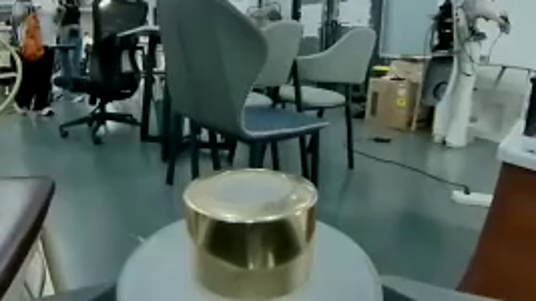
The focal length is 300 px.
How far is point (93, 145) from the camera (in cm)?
194.3
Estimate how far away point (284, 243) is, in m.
0.06
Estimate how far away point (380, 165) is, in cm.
187.1
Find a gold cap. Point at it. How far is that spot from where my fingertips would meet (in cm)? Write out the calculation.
Where the fingertips would meet: pixel (270, 277), depth ≈ 11.0 cm
Gold cap: pixel (249, 223), depth ≈ 5.3 cm
Ahead = object depth - fingertip depth = 5.3 - 11.0 = -5.7 cm
Right of the fingertips ≈ -0.8 cm
Down from the fingertips ≈ -3.8 cm
Distance = sqrt(ahead^2 + right^2 + down^2) = sqrt((-5.7)^2 + (-0.8)^2 + (-3.8)^2) = 6.9 cm
